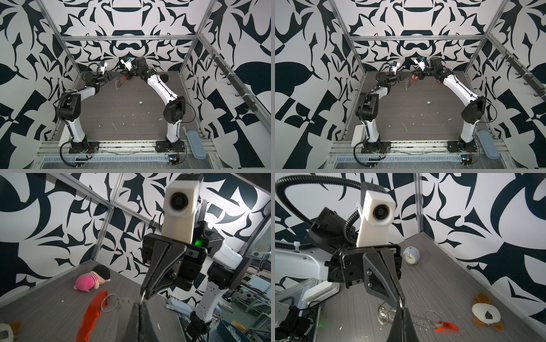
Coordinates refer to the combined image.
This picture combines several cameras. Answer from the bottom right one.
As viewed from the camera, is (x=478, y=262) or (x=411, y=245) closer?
(x=478, y=262)

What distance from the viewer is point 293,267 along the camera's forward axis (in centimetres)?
19.4

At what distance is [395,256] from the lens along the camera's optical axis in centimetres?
18.6

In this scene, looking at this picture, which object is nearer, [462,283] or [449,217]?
[462,283]

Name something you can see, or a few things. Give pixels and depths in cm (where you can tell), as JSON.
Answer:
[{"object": "pale blue globe clock", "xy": [411, 255], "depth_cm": 47.8}, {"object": "brown-and-white plush", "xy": [486, 314], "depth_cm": 31.0}, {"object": "orange-red strip", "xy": [447, 328]}]

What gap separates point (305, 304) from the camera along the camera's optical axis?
1.612 ft

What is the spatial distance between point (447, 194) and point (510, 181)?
21.8 cm

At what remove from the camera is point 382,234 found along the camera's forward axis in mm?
150

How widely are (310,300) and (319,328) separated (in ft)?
0.47

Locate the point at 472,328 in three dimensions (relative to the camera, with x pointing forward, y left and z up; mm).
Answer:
(322, -230, -223)

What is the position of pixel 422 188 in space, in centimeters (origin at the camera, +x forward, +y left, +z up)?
(56.5, -10.7, 39.1)

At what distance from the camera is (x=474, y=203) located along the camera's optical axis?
34.6 cm

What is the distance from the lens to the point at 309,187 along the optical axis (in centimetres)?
39.6

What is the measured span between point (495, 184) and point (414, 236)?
0.47m

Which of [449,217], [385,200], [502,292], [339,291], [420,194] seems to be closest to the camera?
[385,200]

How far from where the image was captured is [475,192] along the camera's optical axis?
0.33 meters

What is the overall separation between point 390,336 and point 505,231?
0.42 meters

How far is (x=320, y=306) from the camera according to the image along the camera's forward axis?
1.577ft
